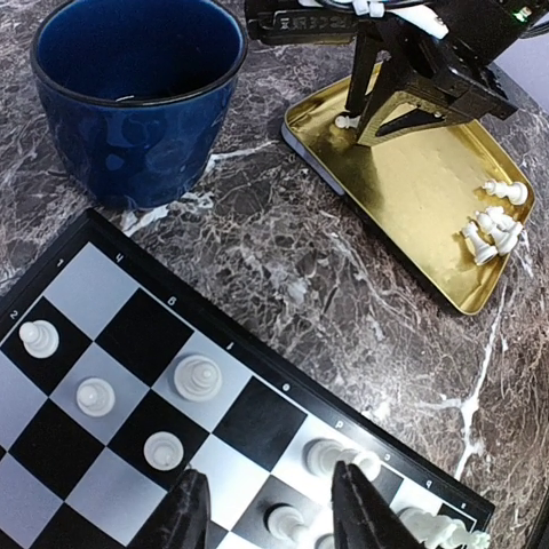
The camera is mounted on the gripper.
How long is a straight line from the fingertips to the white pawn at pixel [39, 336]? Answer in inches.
~4.3 inches
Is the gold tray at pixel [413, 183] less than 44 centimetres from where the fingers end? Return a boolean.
true
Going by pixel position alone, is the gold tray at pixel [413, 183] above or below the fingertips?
above
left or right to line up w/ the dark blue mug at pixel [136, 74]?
left
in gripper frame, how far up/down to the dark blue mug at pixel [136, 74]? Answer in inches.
4.4 inches up
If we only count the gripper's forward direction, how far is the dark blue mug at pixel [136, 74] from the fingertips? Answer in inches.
~6.3 inches
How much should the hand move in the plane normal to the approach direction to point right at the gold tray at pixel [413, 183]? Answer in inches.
4.0 inches right / 1.7 inches up
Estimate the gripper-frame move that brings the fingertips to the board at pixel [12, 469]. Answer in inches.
4.2 inches left / 1.5 inches down / 0.8 inches forward
